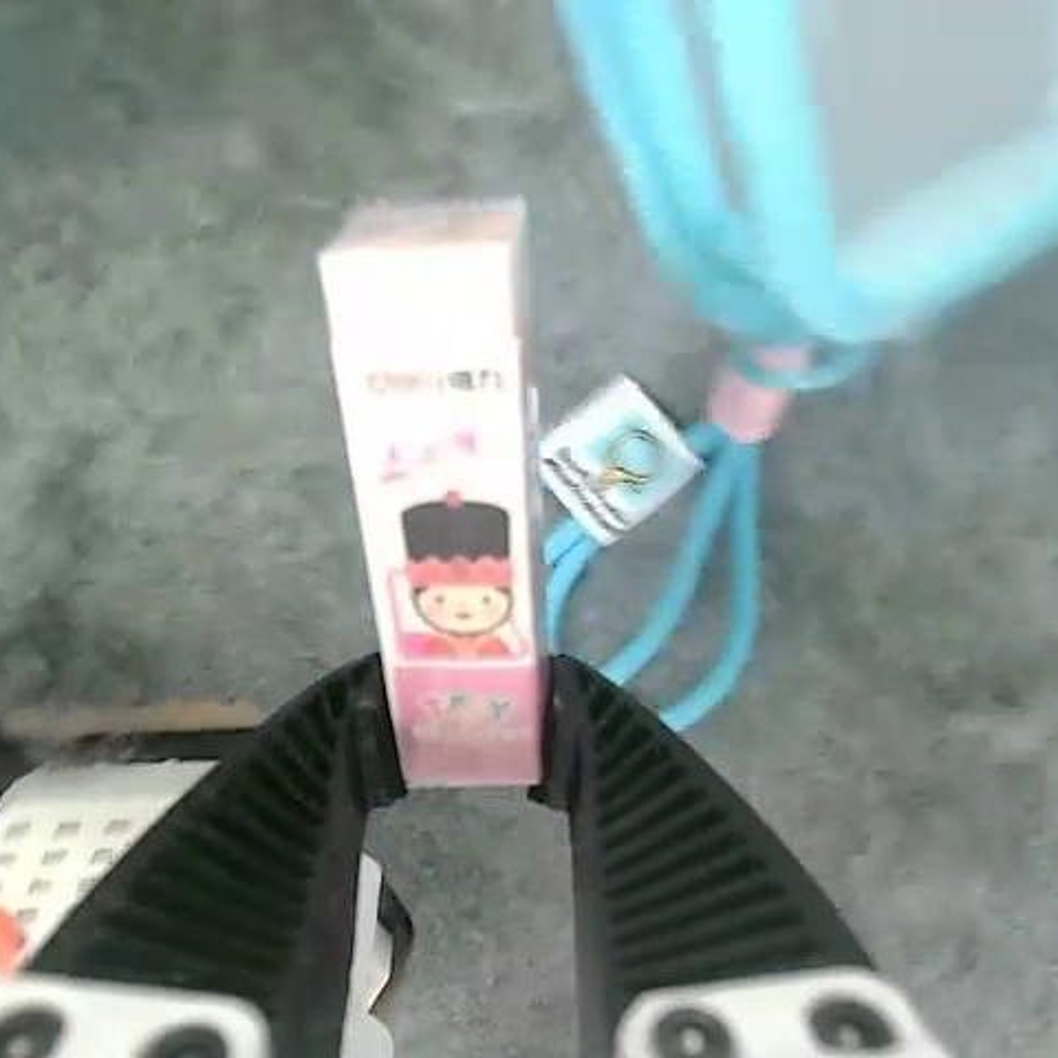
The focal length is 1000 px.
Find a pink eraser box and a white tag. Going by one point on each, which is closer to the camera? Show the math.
Pink eraser box: pixel (422, 281), depth ≈ 8.7 cm
White tag: pixel (618, 457), depth ≈ 22.1 cm
Compare the depths: 8.7 < 22.1
Answer: pink eraser box
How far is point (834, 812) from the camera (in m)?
0.253
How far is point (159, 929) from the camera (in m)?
0.083
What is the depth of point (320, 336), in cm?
20.8
